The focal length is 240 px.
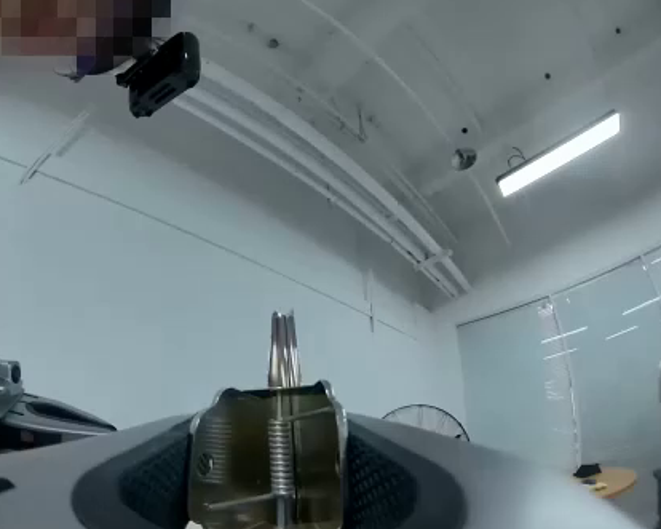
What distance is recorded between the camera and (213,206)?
55.57 inches

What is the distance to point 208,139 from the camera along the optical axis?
5.518 ft

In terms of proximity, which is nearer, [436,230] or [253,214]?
[253,214]

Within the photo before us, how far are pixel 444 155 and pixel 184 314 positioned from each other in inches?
118.16

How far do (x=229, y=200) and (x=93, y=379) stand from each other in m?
1.33

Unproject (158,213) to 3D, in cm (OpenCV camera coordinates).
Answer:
(-91.7, -31.5, 110.4)

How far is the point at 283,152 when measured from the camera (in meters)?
1.52

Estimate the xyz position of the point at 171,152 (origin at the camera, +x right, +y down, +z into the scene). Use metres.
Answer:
(-1.025, -0.809, 1.358)

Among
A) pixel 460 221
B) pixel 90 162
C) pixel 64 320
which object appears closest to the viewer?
pixel 64 320

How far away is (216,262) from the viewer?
1.25 m

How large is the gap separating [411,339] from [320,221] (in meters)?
1.56

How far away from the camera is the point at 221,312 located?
1.13 meters

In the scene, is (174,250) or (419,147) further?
(419,147)

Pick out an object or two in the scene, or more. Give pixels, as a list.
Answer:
- brown translucent spring clip (272, 465)

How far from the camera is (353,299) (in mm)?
2051

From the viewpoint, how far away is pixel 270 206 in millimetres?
1825

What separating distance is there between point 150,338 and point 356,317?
60.66 inches

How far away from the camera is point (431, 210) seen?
270.0 cm
